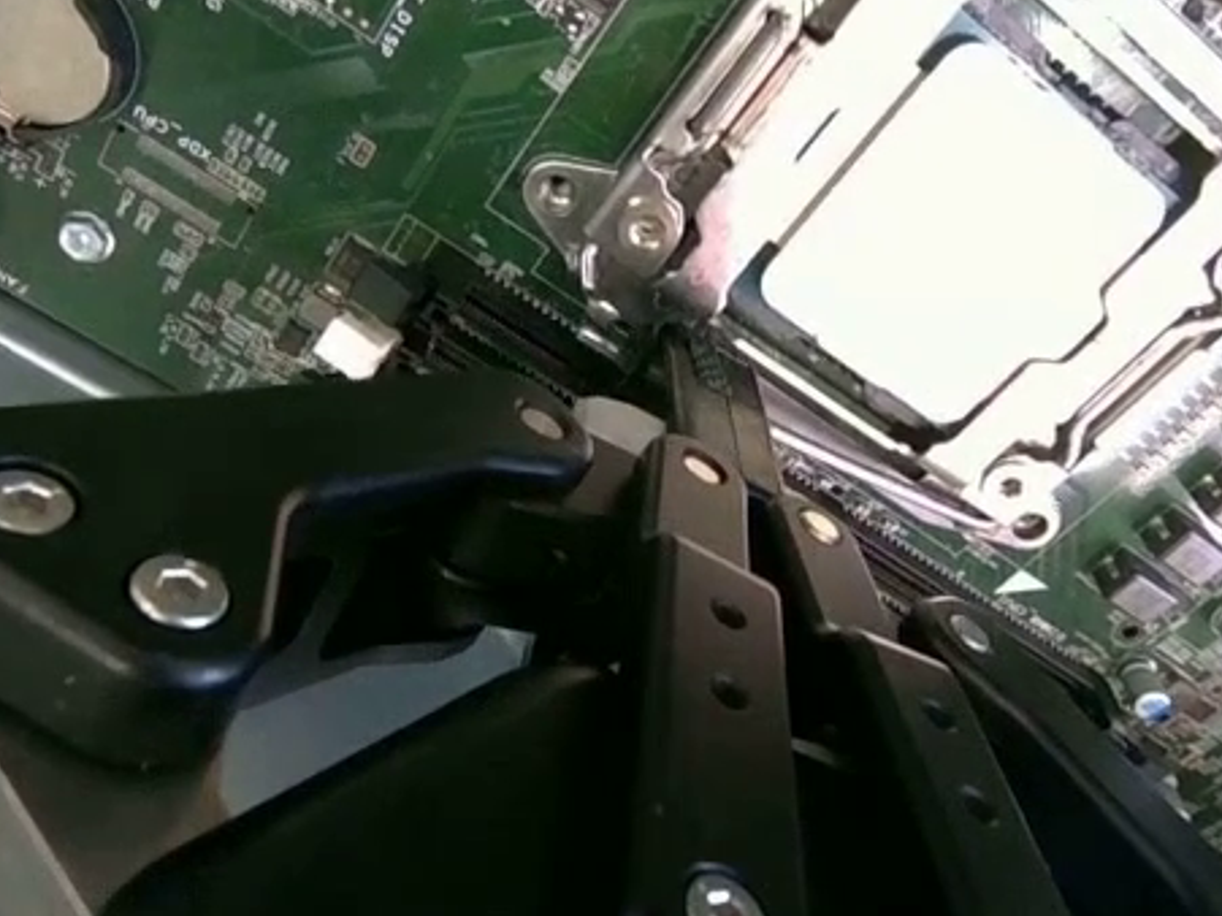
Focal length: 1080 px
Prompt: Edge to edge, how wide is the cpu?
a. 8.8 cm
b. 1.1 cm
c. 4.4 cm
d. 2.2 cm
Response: c

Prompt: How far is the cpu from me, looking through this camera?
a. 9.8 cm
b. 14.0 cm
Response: b

